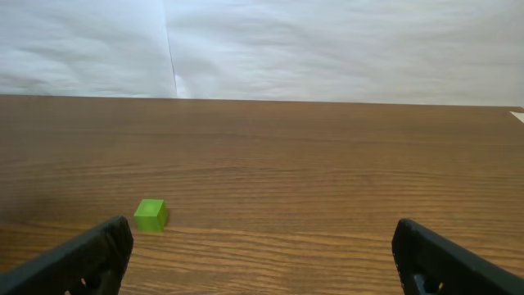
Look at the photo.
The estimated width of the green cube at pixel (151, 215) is 4 cm.
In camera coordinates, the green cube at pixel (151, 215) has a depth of 30 cm.
